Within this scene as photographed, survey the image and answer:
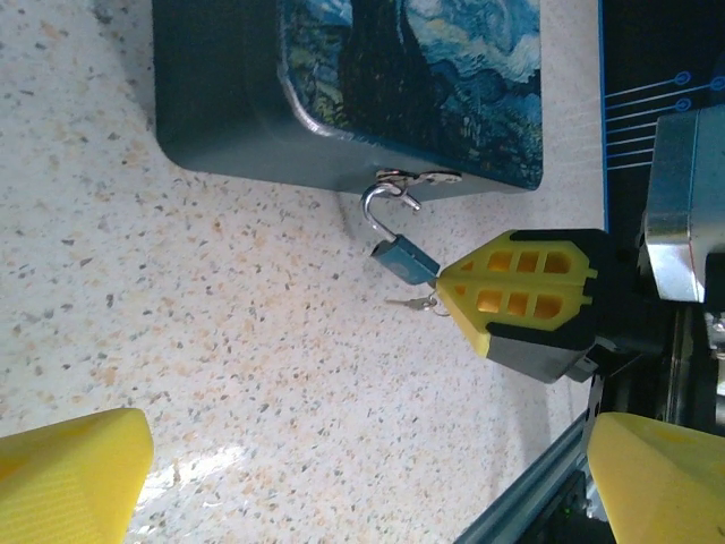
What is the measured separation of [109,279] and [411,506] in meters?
0.217

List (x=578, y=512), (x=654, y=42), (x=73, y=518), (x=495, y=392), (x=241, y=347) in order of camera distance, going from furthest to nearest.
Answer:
1. (x=654, y=42)
2. (x=578, y=512)
3. (x=495, y=392)
4. (x=241, y=347)
5. (x=73, y=518)

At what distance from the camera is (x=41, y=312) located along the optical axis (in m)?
0.129

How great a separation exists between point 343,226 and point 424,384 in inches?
4.66

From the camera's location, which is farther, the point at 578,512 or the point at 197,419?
the point at 578,512

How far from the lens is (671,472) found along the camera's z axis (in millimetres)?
69

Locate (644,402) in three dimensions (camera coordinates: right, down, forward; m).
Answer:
(0.103, 0.048, 0.160)

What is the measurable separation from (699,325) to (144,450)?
6.78 inches

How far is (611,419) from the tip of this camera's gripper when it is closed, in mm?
48

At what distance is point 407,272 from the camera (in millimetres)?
203

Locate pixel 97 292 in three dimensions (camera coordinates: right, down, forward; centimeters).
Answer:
(-8.5, 0.7, 14.0)

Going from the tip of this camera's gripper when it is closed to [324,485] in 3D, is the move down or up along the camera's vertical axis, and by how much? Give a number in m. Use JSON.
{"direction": "down", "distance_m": 0.069}

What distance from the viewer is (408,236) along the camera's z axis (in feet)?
0.878

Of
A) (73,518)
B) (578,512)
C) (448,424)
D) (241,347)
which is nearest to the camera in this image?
(73,518)

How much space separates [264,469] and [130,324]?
0.085 meters

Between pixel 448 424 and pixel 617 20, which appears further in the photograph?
pixel 617 20

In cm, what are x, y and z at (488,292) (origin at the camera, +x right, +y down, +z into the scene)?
(5.3, 0.9, 18.5)

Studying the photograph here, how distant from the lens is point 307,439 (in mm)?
205

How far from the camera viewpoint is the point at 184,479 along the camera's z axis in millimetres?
160

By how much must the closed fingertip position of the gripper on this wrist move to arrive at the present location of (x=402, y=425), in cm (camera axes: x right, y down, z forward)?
(2.2, 5.7, 16.7)

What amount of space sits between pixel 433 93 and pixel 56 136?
12.1 cm

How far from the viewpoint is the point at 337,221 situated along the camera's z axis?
0.727ft

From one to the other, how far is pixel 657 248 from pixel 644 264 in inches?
2.42

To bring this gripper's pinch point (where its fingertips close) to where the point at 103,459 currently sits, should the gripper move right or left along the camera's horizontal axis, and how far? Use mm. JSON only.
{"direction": "left", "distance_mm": 48}

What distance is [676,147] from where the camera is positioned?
11.2 centimetres

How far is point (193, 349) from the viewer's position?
16.4 centimetres

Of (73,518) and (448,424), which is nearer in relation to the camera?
(73,518)
